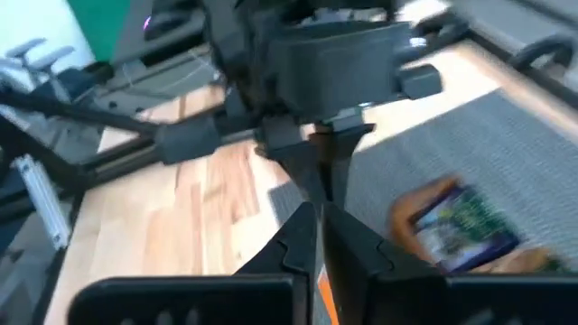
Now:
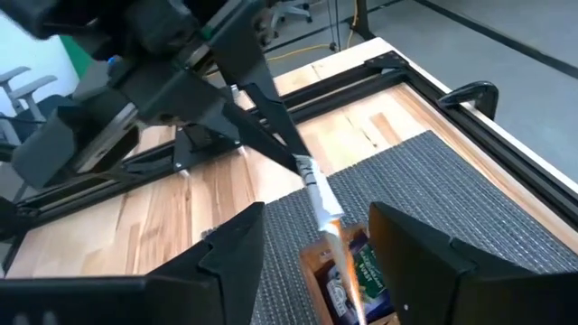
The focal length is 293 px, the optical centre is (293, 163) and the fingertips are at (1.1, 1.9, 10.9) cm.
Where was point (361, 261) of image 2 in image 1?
[457, 212]
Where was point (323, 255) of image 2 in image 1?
[411, 208]
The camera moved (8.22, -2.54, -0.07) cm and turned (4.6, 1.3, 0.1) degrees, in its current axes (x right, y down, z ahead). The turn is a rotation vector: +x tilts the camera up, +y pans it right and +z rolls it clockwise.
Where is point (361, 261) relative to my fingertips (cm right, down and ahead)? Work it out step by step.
Same point in image 1: (457, 212)
Lens distortion: small
Without the rotation = (457, 212) rotated by (-4.6, -1.3, -0.1) degrees = (451, 236)
Parallax in x = 451 - 361 = 90 px
Pixels from centre = 451 - 293 = 158 px
Depth = (focal length * move right - pixels from centre * move ahead) / parallax = (293 * 8.22 - 158 * (-0.07)) / 90 = (2408.46 - (-11.06)) / 90 = 2419.52 / 90 = 26.9 cm
Right of the camera = (x - centre x) * depth / focal length = (361 - 293) * 26.9 / 293 = 6.2 cm
Down from the camera = (y - centre y) * depth / focal length = (261 - 163) * 26.9 / 293 = 9.0 cm
From the fingertips = (right, down, depth) - fingertips = (6.2, 9.0, 26.9) - (1.1, 1.9, 10.9) = (5.1, 7.1, 16.0) cm
Between the fingers? no
